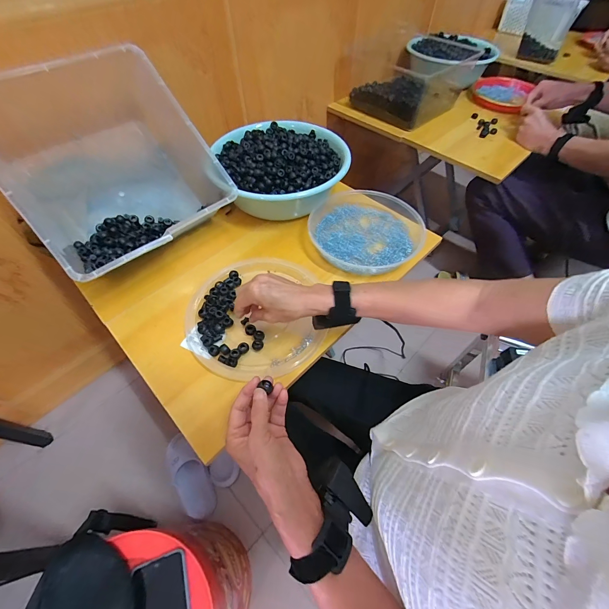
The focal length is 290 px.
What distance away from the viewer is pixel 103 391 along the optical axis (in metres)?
0.95

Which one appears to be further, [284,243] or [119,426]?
[119,426]

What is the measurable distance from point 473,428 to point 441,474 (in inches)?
1.79

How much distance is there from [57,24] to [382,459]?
0.81m

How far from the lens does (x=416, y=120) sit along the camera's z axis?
0.86 m

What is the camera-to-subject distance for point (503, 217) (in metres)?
0.89

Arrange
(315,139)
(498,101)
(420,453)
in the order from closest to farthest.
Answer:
1. (420,453)
2. (315,139)
3. (498,101)

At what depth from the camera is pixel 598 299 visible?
228 millimetres

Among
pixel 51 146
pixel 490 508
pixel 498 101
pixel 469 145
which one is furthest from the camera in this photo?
pixel 498 101

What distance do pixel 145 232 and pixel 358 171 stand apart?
1.40m

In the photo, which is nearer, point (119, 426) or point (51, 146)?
point (51, 146)

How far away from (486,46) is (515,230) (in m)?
0.61

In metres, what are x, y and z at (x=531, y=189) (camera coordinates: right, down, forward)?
(0.624, -0.317, 0.808)

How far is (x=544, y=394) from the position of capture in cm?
20.5

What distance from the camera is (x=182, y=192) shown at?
2.196ft

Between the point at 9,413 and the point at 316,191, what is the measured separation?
99.4 cm

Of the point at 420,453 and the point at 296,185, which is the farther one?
the point at 296,185

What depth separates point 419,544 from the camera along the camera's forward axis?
0.21 meters

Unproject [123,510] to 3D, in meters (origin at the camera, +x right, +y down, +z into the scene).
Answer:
(-0.437, 0.499, 0.709)

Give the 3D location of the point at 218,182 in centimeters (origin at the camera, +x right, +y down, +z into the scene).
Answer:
(-16.5, -23.3, 55.9)

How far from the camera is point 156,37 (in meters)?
0.55

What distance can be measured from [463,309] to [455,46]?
101.2cm

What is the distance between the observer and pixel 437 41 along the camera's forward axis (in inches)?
35.61
